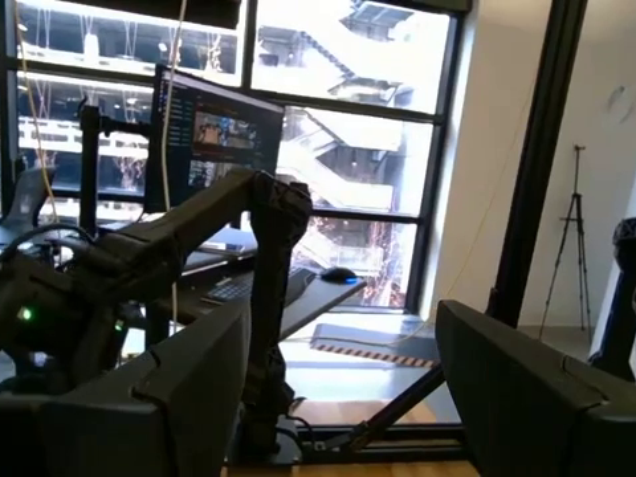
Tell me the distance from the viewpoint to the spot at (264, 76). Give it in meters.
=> 3.162 m from the camera.
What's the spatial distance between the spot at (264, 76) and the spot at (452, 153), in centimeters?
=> Estimated: 151.6 cm.
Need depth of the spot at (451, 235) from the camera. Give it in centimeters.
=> Roughly 333.1 cm.
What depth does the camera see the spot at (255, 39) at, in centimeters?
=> Looks like 309.0 cm.
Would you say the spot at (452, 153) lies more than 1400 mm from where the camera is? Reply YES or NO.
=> YES
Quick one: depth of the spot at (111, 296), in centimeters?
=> Its depth is about 35.4 cm.
